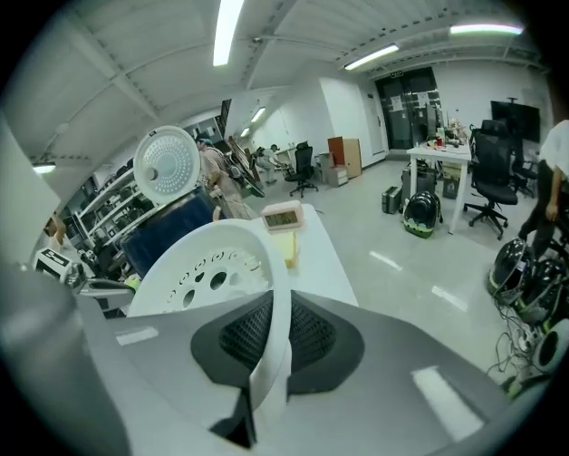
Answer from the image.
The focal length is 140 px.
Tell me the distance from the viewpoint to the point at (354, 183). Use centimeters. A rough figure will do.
~261 centimeters
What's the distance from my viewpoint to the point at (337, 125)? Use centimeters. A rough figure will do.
~249 centimeters
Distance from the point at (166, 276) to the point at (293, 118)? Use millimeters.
~4483 millimeters
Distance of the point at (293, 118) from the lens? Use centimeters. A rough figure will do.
~327 centimeters
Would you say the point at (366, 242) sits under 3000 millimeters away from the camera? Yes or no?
Yes
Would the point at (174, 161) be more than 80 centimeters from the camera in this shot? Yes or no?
No
